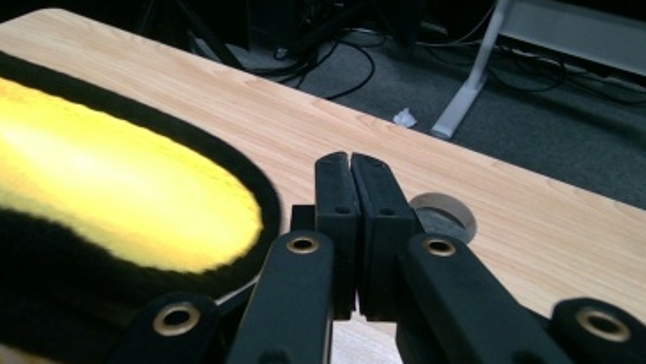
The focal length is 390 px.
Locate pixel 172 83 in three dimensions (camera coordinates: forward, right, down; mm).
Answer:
(378, -150, -98)

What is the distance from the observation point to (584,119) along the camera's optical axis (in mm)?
1414

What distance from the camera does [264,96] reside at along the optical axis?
0.37 meters

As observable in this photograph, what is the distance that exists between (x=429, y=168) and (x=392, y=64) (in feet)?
4.68

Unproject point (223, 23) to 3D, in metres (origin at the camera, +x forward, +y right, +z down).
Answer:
(1.544, -0.404, -0.647)

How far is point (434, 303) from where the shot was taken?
58 mm

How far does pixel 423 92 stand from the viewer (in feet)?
4.90

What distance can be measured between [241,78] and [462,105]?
3.850 ft

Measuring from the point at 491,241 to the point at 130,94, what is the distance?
0.34 metres

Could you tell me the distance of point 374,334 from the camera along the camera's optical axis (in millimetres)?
217

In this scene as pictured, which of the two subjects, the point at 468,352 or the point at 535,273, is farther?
the point at 535,273

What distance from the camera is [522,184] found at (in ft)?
0.99

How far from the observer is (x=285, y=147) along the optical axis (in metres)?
0.32

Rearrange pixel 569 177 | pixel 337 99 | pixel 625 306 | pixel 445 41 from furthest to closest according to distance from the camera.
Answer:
pixel 445 41, pixel 337 99, pixel 569 177, pixel 625 306

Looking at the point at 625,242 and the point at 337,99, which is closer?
the point at 625,242

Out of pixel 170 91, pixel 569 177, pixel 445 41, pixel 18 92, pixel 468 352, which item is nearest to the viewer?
pixel 468 352

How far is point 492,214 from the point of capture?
0.916 feet

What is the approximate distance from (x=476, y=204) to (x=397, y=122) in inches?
42.35

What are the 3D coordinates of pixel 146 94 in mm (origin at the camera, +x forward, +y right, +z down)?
(365, -170, -84)

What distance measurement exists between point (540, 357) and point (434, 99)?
1.51 metres

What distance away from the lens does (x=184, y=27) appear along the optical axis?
1363mm

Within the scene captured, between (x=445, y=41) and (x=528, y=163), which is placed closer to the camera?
(x=528, y=163)

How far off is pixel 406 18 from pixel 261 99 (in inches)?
47.58
